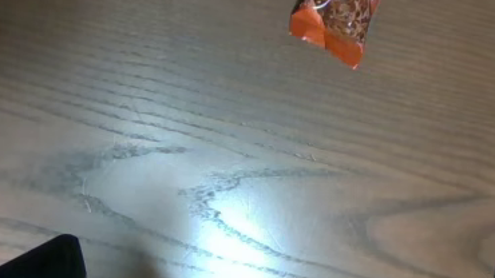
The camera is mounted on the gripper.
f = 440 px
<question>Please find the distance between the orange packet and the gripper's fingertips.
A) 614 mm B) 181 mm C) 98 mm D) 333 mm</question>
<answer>B)</answer>
